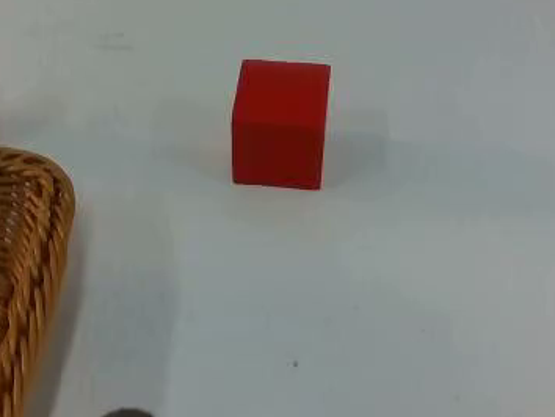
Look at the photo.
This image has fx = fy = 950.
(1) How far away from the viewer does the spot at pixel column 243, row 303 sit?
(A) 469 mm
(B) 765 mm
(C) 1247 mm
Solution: (A) 469 mm
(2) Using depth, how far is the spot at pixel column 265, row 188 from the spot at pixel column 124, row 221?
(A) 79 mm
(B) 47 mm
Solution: (A) 79 mm
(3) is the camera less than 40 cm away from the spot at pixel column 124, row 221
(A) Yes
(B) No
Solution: (B) No
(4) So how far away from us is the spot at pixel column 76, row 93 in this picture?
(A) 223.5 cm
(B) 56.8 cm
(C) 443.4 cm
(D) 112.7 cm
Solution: (B) 56.8 cm
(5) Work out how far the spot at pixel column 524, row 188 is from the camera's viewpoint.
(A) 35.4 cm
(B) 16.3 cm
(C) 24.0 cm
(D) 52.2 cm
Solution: (D) 52.2 cm
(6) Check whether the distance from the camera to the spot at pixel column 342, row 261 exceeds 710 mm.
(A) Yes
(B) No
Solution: (B) No
